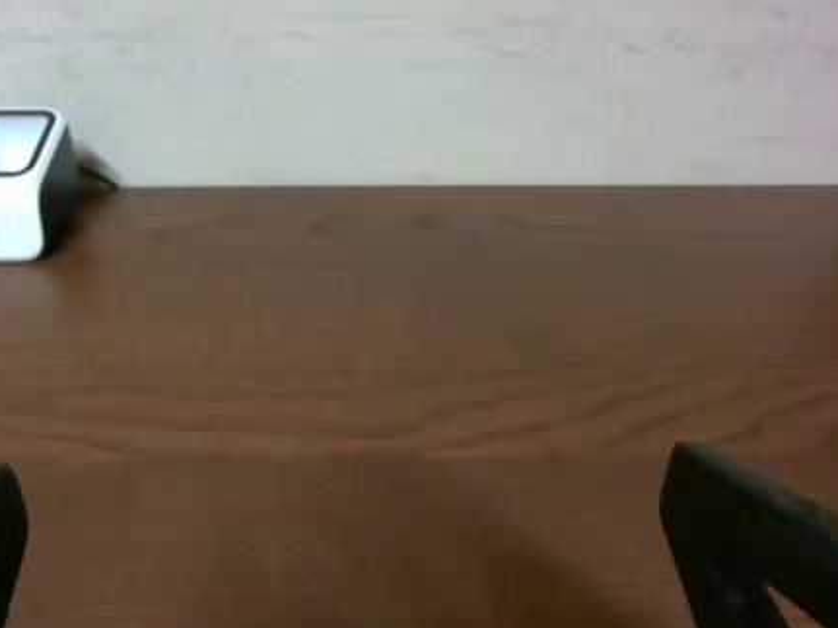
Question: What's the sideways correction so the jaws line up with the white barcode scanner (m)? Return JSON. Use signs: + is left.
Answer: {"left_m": 0.240}

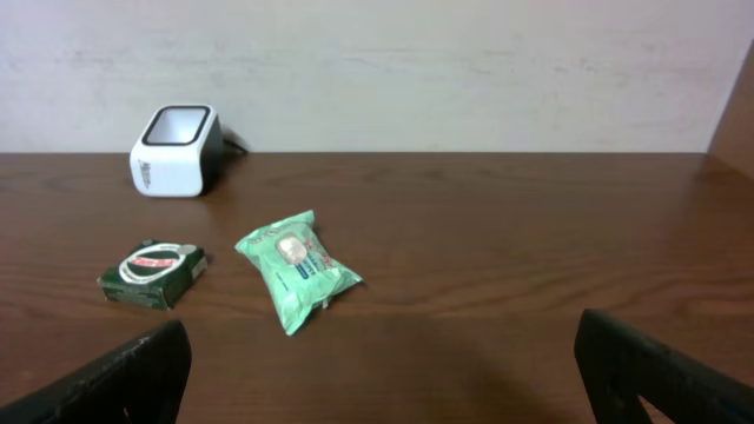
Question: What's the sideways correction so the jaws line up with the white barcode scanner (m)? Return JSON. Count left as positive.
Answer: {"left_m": 0.240}

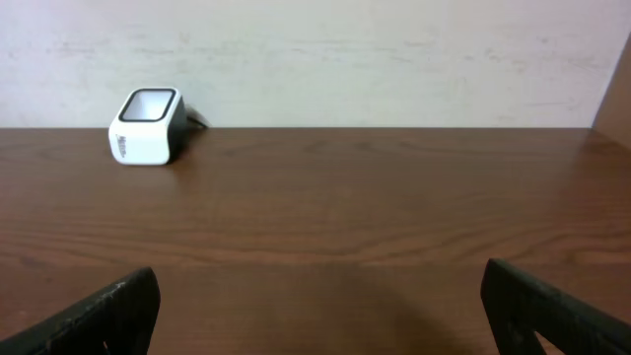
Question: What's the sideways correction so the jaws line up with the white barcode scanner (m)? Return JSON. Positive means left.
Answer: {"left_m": 0.240}

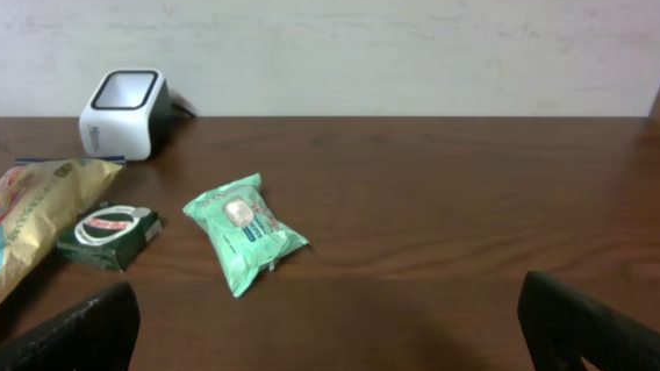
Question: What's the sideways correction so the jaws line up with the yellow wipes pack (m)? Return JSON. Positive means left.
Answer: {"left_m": 0.260}

